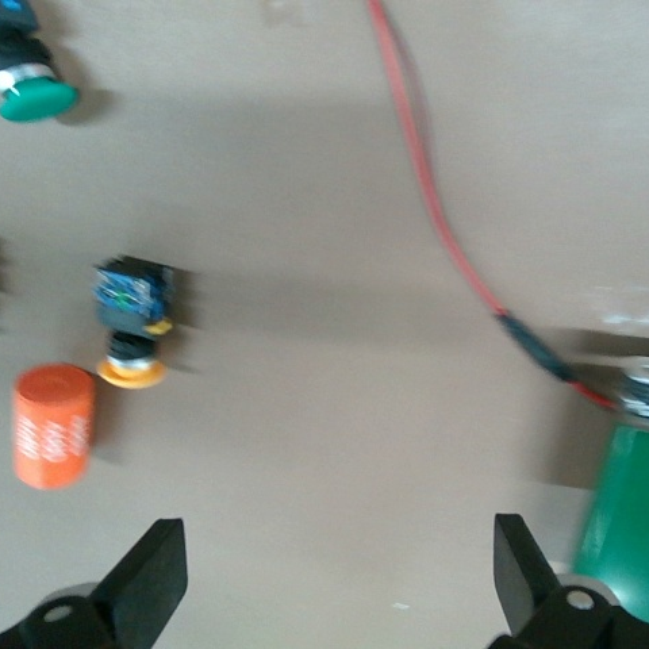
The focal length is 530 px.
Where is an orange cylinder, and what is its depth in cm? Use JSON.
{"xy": [54, 395], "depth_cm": 35.5}
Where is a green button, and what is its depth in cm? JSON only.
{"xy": [42, 98], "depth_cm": 27.1}
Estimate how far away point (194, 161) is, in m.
0.300
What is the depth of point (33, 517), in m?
0.463
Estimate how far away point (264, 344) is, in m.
0.346
